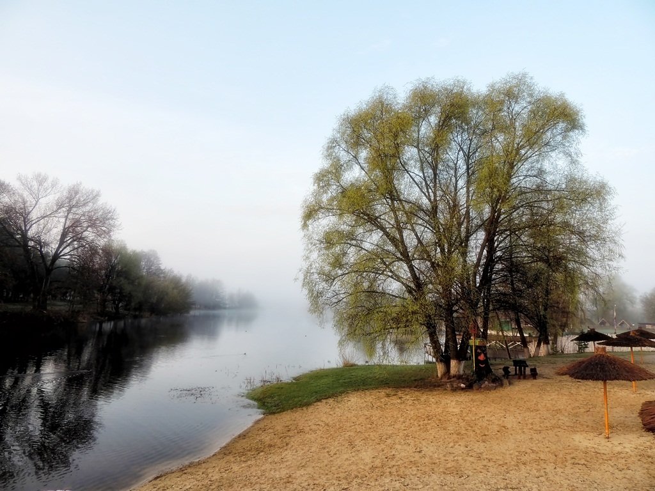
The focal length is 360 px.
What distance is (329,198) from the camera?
1734 centimetres

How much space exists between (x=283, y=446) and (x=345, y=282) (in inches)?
282

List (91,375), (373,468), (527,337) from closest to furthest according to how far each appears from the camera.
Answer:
1. (373,468)
2. (91,375)
3. (527,337)

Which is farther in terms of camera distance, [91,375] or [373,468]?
[91,375]

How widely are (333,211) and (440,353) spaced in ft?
27.5

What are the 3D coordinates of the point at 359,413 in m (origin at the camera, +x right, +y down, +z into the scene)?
(1.19, 6.34, 13.71)

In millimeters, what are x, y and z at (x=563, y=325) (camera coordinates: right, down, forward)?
(18796, 6384, 28969)

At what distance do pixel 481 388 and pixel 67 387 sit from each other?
21311 mm

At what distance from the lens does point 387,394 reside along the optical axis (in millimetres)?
15844

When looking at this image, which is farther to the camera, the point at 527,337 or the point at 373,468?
the point at 527,337

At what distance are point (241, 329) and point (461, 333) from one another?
64.6 metres

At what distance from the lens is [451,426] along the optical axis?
11.3 metres

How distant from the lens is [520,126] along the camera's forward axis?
16000 mm

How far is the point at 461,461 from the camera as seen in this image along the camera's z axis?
8.65 m

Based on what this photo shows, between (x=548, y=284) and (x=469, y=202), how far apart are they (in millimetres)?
5295

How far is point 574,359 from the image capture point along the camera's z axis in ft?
70.8

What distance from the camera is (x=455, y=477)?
7.86m

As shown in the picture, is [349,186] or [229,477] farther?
[349,186]

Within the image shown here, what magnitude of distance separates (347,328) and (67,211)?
1785 inches

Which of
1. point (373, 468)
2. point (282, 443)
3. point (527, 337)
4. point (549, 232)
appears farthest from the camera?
point (527, 337)

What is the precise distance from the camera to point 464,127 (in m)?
17.8

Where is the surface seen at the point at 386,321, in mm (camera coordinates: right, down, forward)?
(2391, 3123, 14883)

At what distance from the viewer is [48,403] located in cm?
1689
